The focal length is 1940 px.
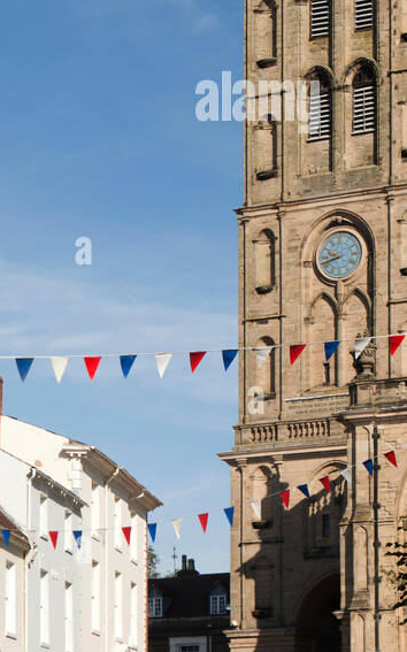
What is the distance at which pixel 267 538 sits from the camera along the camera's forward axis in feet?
256

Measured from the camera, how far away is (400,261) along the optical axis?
77320 mm

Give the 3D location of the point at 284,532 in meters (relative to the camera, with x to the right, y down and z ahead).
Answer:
(3.23, 8.17, 77.82)

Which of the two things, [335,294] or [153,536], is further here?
[335,294]

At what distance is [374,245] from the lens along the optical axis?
256ft

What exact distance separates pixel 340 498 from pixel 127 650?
43.8 feet

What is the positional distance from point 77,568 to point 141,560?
320 inches

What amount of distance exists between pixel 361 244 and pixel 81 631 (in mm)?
24851

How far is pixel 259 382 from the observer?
7953 centimetres

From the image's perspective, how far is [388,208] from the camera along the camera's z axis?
256 ft

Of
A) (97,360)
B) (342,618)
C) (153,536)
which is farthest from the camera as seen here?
(342,618)

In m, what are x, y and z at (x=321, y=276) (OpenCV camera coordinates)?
(4.84, -2.03, 79.71)

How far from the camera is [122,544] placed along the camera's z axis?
65924 mm

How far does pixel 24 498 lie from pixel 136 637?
1401 cm

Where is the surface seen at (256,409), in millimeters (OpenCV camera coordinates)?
(2181, 3396, 79381)

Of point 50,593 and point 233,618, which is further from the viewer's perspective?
point 233,618

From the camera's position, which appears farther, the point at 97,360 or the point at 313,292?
the point at 313,292

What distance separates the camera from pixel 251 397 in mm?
79657

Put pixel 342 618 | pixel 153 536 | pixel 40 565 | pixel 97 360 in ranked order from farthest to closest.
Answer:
pixel 342 618, pixel 40 565, pixel 153 536, pixel 97 360

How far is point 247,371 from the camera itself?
3153 inches

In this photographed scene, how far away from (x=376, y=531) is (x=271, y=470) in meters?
8.44

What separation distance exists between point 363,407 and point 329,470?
18.7 ft

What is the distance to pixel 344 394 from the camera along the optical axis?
251ft
